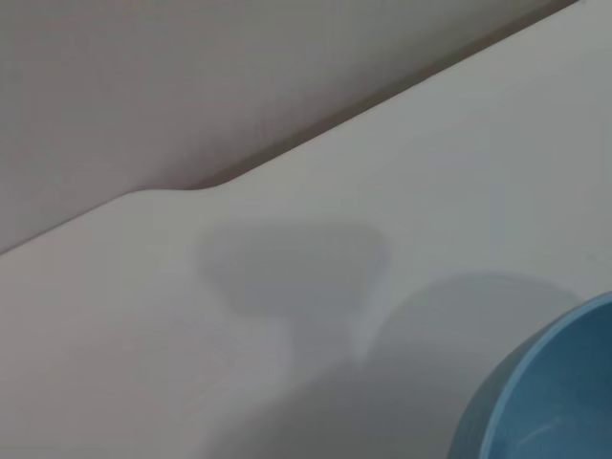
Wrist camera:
A straight line from the surface at x=67, y=285 to the surface at x=158, y=64 would be 13.0 centimetres long.
Of the surface at x=499, y=316 and the surface at x=41, y=93, the shallower in depth is the surface at x=41, y=93.
distance from the surface at x=499, y=316 to the surface at x=99, y=118 is roughly 22.4 centimetres
The z-distance from the camera to the surface at x=99, y=118 is 28.7 centimetres.
Along the camera's viewing axis, the surface at x=464, y=134 is 34.7 centimetres out.
